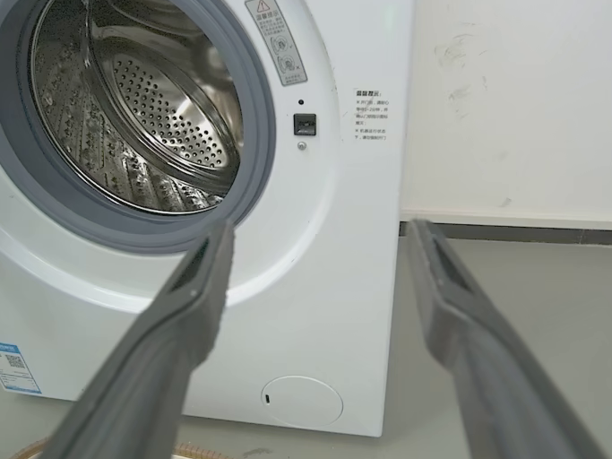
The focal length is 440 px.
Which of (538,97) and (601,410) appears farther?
(538,97)

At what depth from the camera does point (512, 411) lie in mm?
65

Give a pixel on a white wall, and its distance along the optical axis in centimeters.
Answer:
(576, 51), 85.8 centimeters

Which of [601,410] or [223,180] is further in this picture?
[223,180]

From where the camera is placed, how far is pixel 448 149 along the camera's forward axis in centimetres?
100.6

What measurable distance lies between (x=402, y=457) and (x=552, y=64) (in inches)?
31.32

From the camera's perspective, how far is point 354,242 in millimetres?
472

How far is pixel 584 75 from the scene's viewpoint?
2.885ft

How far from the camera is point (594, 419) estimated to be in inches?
26.00

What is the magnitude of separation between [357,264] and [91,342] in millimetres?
404

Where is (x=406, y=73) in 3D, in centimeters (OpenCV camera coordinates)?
(8.6, -13.5, 37.5)

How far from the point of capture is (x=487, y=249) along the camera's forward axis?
108.2cm

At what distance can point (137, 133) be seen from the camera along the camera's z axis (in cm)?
80.5

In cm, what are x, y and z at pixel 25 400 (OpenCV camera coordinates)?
(-47.6, 28.9, 75.6)

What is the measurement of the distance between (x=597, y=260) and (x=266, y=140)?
939 mm

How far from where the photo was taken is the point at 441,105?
0.958 meters

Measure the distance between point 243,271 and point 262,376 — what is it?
6.64 inches

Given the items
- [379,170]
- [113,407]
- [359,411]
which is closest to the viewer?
[113,407]
